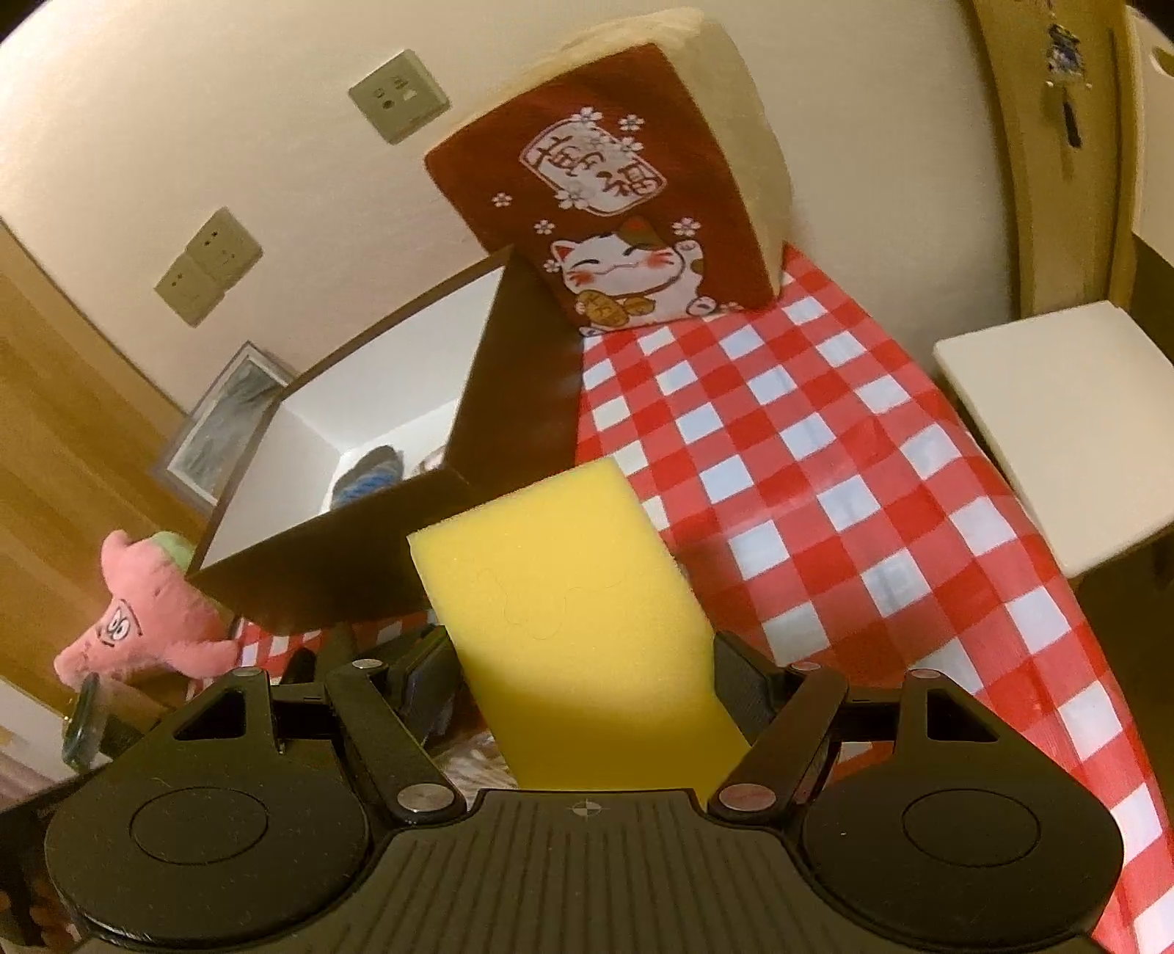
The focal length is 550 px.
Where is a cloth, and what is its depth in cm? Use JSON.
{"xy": [837, 521], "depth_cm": 27.3}
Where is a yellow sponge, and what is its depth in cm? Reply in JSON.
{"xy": [580, 634], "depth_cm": 13.6}
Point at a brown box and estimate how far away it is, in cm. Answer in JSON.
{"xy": [475, 369], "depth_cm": 31.0}
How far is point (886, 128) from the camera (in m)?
0.52
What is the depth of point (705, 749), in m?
0.12
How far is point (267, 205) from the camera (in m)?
0.52
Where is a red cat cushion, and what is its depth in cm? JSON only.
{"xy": [629, 164], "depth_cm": 32.1}
